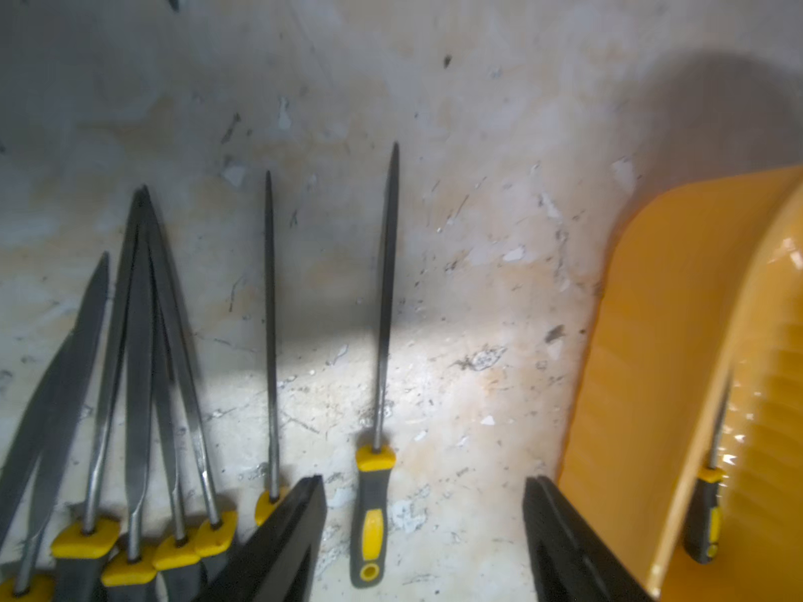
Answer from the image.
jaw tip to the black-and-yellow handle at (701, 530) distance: 8.4 inches
